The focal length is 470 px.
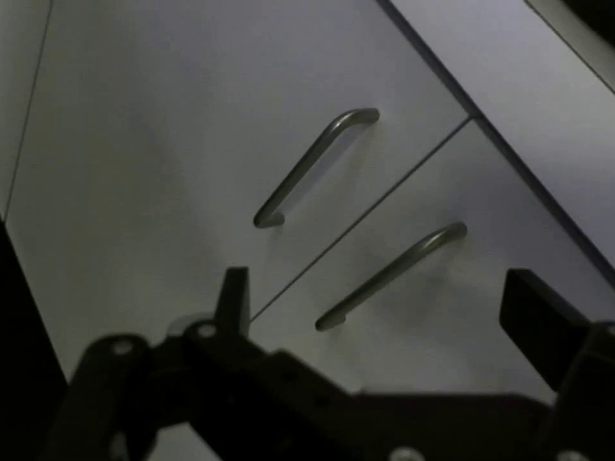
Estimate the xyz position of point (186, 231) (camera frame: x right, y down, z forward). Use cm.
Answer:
(-11.6, 0.1, 44.6)

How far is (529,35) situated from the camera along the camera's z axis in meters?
0.19

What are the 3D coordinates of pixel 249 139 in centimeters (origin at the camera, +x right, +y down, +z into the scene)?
(-4.5, -6.9, 35.8)

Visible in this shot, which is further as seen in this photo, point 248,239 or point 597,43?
point 248,239

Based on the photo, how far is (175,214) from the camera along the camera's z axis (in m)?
0.45

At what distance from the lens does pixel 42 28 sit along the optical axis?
57.2cm

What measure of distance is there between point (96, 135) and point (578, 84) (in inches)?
19.49

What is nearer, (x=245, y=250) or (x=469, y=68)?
(x=469, y=68)

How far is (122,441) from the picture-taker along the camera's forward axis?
0.08m

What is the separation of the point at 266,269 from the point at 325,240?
2.87 inches

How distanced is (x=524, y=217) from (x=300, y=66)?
6.61 inches

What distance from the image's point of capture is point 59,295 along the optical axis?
73.6 cm

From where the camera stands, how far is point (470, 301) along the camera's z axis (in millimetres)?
262

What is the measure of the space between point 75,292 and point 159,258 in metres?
0.28

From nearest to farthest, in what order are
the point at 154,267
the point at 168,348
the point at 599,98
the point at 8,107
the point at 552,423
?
the point at 552,423, the point at 168,348, the point at 599,98, the point at 154,267, the point at 8,107

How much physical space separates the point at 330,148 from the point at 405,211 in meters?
0.07

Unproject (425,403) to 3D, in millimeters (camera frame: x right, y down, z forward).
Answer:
(23, 34, 94)

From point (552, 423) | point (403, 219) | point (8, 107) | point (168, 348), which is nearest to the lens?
point (552, 423)

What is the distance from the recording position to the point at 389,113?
0.27 metres

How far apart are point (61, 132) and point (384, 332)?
0.51m

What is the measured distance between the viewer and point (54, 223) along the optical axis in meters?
0.68

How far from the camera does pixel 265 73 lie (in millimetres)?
332

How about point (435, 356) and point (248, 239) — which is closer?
point (435, 356)
